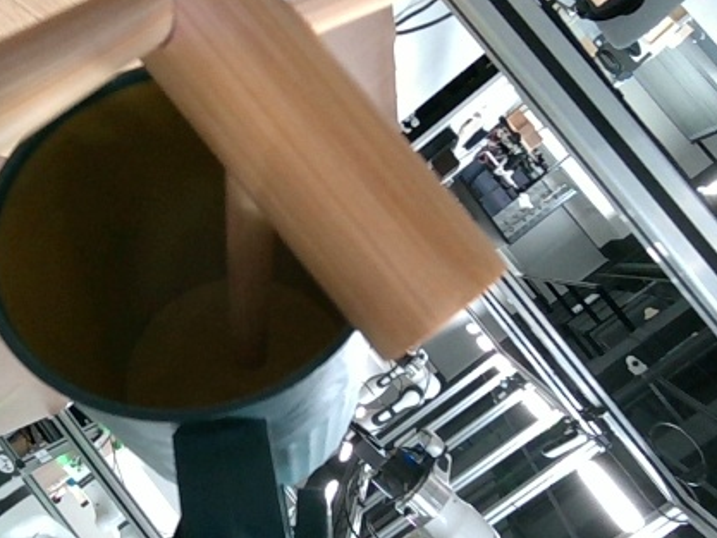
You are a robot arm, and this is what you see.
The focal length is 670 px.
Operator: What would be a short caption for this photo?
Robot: Wooden object in a cup
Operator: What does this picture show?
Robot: It shows a close-up, tilted view of a dark-rimmed cup with a wooden object resting across its opening and a stick-like part reaching inside.
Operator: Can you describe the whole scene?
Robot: A pale container with a dark rim and a brownish interior fills the left side, with a thick piece of wood across its top and a dark gripper part at the bottom edge. Behind it is a tilted view of a workspace with metal frames, bright lights and assorted equipment.
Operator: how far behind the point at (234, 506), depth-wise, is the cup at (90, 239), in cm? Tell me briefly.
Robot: Approximately 5.0 cm.
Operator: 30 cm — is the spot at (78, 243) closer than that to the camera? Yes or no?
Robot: yes
